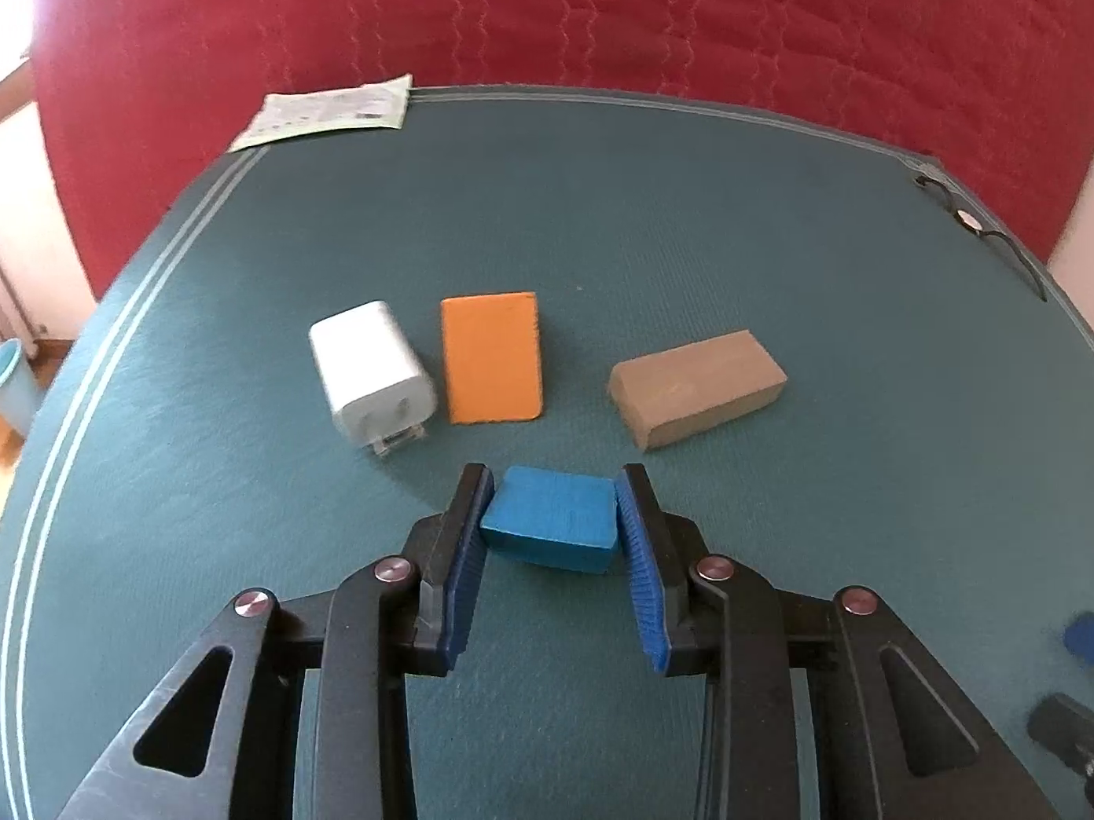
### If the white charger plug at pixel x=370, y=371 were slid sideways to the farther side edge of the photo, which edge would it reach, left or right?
right

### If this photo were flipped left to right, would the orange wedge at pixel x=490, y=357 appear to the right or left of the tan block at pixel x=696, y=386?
right

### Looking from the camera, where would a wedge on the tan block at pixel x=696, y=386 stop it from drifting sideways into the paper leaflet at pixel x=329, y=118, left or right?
left

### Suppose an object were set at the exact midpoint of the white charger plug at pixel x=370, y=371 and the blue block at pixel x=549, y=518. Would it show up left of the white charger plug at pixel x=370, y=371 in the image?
no

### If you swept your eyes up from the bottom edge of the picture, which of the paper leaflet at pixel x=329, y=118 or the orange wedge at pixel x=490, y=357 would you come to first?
the orange wedge

